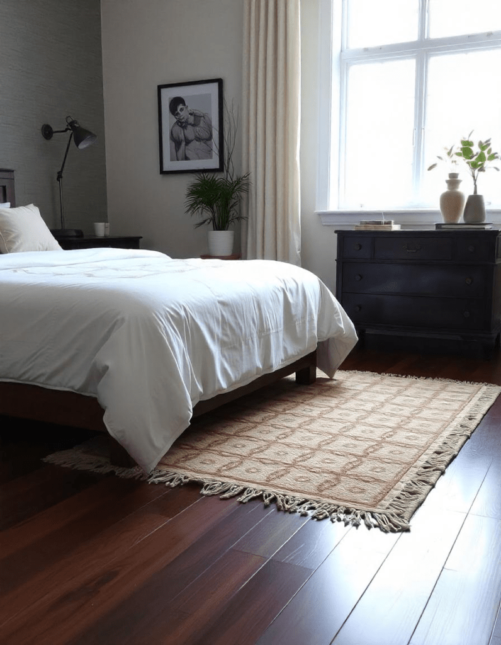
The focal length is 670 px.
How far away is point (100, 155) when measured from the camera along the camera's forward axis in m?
5.47

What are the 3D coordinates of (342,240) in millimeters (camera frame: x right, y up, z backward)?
(573, 510, -4219)

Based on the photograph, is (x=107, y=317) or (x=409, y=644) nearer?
(x=409, y=644)

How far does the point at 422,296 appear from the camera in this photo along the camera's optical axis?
13.2 feet

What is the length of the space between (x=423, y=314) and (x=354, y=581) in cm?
274

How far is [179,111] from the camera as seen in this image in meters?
5.14

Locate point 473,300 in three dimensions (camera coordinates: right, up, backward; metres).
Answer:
(1.28, 0.13, -3.88)

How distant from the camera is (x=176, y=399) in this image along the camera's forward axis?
2.04m

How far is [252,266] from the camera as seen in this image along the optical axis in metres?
3.03

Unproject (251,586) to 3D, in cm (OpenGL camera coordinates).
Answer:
(0, -57, -146)

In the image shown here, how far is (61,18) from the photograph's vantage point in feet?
16.2

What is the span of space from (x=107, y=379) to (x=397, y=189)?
318 centimetres

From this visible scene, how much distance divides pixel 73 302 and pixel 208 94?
3.30 m

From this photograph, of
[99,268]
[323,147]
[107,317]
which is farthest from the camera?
[323,147]

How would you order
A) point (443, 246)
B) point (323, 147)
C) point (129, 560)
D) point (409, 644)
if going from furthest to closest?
point (323, 147) > point (443, 246) > point (129, 560) > point (409, 644)

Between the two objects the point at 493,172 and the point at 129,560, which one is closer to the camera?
the point at 129,560

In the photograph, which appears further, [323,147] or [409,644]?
[323,147]

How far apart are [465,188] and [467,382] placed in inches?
62.2

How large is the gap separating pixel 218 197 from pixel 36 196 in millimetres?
1314

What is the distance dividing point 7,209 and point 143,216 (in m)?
1.89

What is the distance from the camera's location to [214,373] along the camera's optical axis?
233 cm

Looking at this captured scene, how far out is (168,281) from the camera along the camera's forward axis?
95.0 inches

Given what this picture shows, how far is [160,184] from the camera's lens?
210 inches
